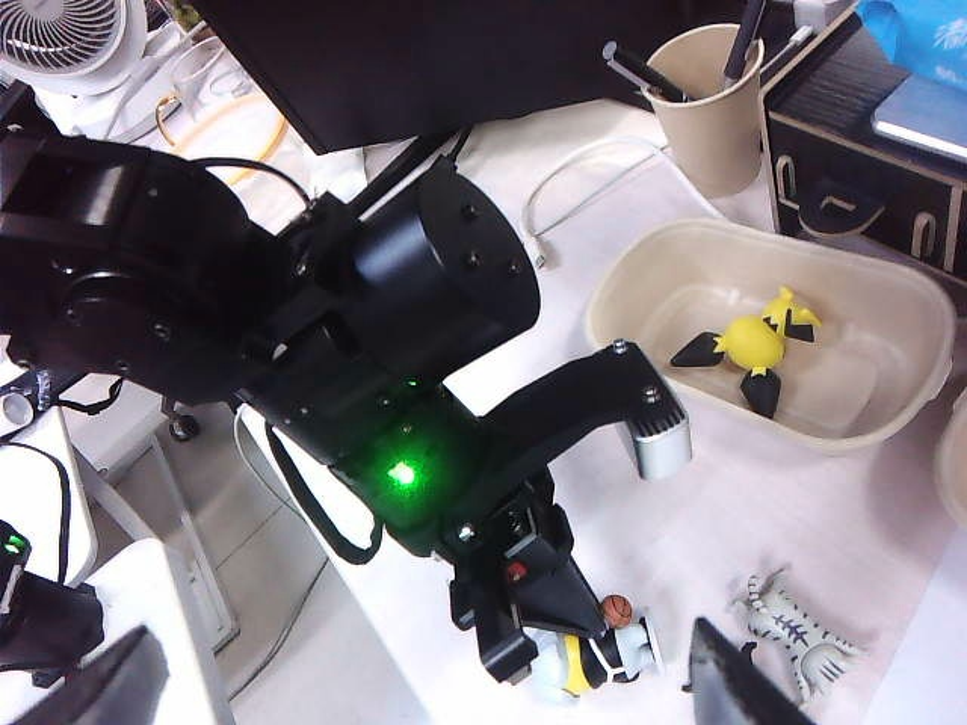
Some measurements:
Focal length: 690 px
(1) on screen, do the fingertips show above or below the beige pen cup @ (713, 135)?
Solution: below
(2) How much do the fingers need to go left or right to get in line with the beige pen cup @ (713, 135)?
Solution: right 14 centimeters
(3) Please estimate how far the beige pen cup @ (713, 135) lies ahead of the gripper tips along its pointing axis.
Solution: 39 centimeters
